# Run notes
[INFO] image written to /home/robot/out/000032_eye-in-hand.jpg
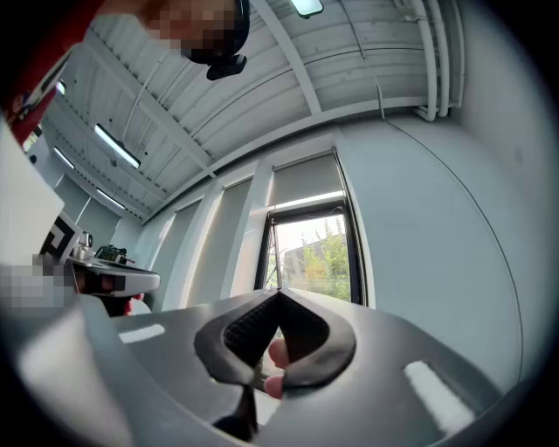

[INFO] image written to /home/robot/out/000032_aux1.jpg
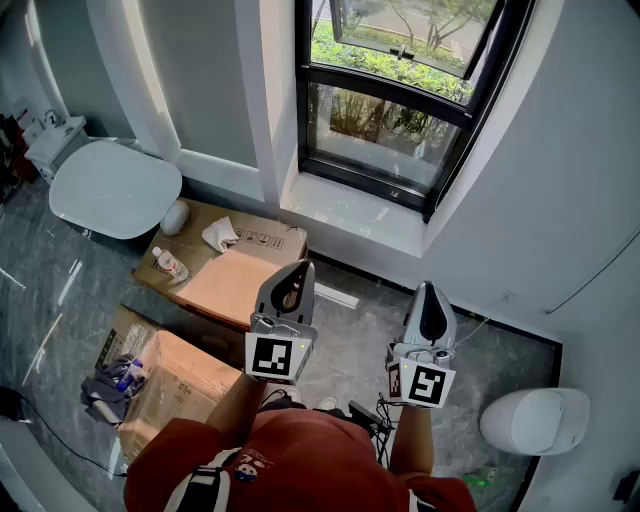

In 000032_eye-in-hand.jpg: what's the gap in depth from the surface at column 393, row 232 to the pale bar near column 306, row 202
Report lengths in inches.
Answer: Just about 25.2 in.
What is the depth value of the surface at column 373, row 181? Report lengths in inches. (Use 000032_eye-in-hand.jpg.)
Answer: About 26.3 in.
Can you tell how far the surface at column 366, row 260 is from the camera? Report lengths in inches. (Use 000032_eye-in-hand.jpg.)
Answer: About 24.4 in from the camera.
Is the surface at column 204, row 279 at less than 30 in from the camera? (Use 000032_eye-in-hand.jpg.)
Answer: No
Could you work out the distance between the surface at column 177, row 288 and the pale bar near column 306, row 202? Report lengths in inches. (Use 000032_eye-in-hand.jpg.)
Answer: Roughly 63.0 in.
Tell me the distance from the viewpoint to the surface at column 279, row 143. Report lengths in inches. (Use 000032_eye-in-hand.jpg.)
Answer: The depth is 59.2 in.
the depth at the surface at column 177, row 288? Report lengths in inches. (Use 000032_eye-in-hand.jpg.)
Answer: 45.9 in.
